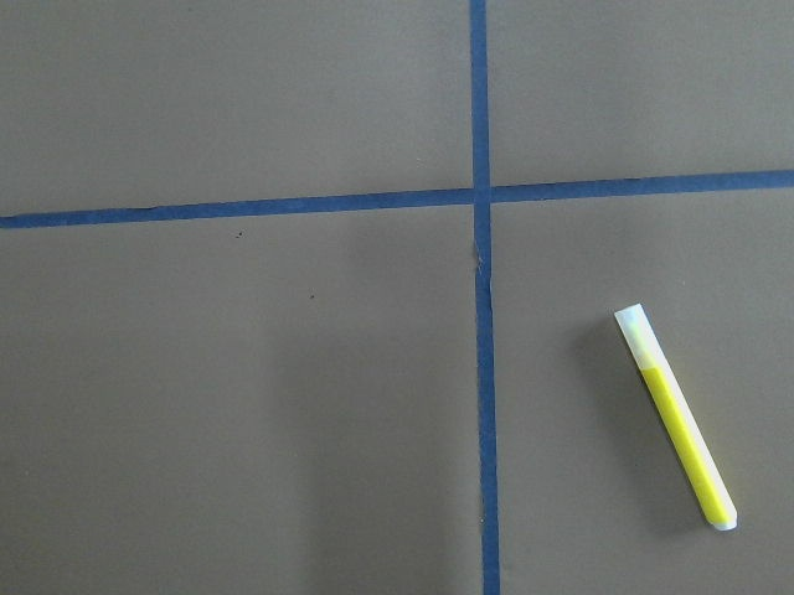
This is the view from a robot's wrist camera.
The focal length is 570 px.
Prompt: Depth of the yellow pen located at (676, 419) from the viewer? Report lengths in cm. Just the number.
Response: 32.1

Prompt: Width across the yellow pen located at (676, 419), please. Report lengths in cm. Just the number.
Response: 1.7

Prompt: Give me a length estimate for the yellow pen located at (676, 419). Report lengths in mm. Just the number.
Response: 133

